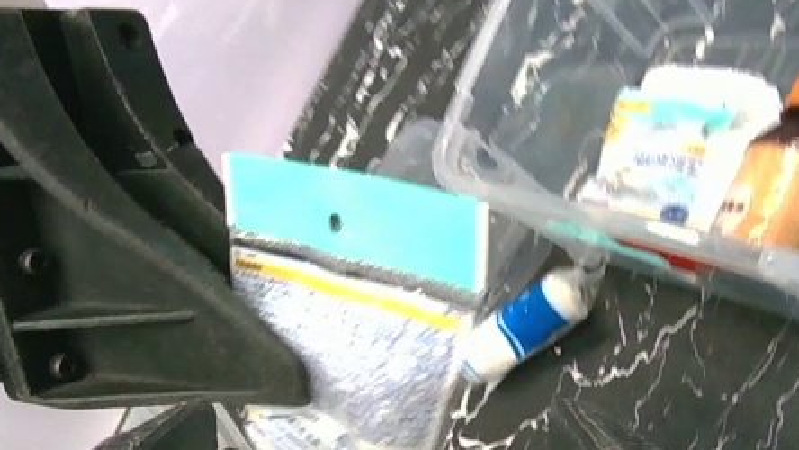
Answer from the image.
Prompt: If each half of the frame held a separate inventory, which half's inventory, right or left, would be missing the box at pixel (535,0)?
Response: left

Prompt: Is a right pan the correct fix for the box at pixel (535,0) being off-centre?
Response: yes

